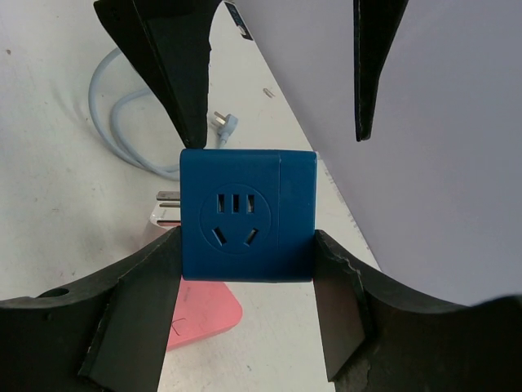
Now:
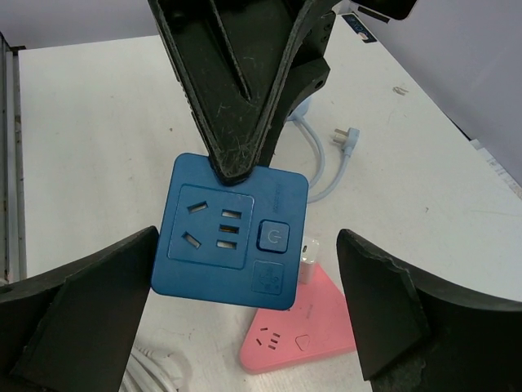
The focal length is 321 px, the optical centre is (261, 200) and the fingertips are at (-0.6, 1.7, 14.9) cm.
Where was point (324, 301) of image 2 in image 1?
[201, 284]
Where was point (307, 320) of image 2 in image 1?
[184, 303]
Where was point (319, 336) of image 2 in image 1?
[196, 319]
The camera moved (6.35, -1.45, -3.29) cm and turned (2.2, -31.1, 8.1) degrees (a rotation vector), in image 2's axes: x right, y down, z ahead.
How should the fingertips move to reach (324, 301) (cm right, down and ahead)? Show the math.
In image 1: (201, 284)
Lens distortion: small
With the camera's turn undone = (201, 284) rotated by (-2.2, 31.1, -8.1) degrees = (396, 298)
Parallax in x = 396 - 324 = 72 px
Pixels from centre = 396 - 261 = 135 px
Depth = (focal length × move right - pixels from centre × move ahead) / parallax = (321 × 6.35 - 135 × (-3.29)) / 72 = (2038.35 - (-444.15)) / 72 = 2482.5 / 72 = 34.5 cm
Right of the camera = (x - centre x) × depth / focal length = (324 - 261) × 34.5 / 321 = 6.8 cm
Down from the camera = (y - centre y) × depth / focal length = (301 - 200) × 34.5 / 321 = 10.9 cm
From the fingertips = (right, down, depth) - fingertips = (6.8, 10.9, 34.5) - (-0.6, 1.7, 14.9) = (7.4, 9.2, 19.6) cm
Would closing now pinch that exact spot? no
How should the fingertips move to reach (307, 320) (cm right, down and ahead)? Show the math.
In image 1: (184, 303)
Lens distortion: small
With the camera's turn undone = (184, 303) rotated by (-2.2, 31.1, -8.1) degrees = (380, 318)
Parallax in x = 380 - 307 = 73 px
Pixels from centre = 380 - 261 = 119 px
Depth = (focal length × move right - pixels from centre × move ahead) / parallax = (321 × 6.35 - 119 × (-3.29)) / 73 = (2038.35 - (-391.51)) / 73 = 2429.86 / 73 = 33.3 cm
Right of the camera = (x - centre x) × depth / focal length = (307 - 261) × 33.3 / 321 = 4.8 cm
Down from the camera = (y - centre y) × depth / focal length = (320 - 200) × 33.3 / 321 = 12.4 cm
From the fingertips = (right, down, depth) - fingertips = (4.8, 12.4, 33.3) - (-0.6, 1.7, 14.9) = (5.4, 10.7, 18.4) cm
Would closing now pinch that exact spot? no
